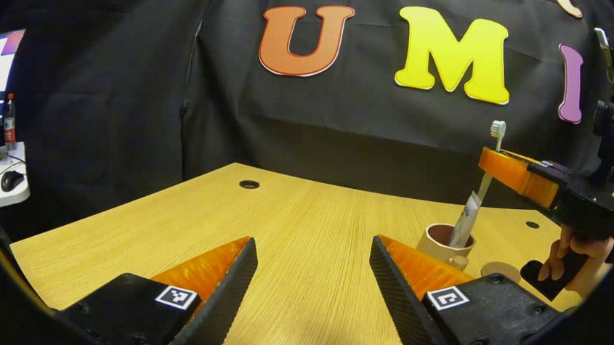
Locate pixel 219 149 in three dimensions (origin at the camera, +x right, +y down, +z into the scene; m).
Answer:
(-0.289, -0.081, 0.721)

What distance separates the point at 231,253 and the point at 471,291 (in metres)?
0.129

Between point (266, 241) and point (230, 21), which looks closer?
point (266, 241)

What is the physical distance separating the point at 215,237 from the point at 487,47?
82.7 centimetres

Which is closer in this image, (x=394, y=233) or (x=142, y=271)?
(x=142, y=271)

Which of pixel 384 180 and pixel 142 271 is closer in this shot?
pixel 142 271

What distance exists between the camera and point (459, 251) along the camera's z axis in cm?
22.3

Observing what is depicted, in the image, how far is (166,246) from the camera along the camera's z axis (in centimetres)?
26.0

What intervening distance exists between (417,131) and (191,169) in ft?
2.392

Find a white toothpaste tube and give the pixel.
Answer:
(466, 218)

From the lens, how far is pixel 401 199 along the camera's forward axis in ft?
1.922

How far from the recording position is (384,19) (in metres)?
0.506

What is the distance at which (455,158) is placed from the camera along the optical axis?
55.3 centimetres

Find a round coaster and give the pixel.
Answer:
(500, 268)

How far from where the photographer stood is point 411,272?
101 mm

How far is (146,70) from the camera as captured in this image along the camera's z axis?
494 mm

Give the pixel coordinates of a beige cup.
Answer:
(442, 242)

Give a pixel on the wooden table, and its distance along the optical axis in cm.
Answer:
(292,223), 39.3 cm

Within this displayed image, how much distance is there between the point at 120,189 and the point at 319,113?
2.169 ft

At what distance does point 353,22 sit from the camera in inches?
21.15

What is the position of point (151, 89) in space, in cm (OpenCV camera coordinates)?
(-46.9, -26.1, 53.6)

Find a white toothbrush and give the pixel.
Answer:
[497,133]
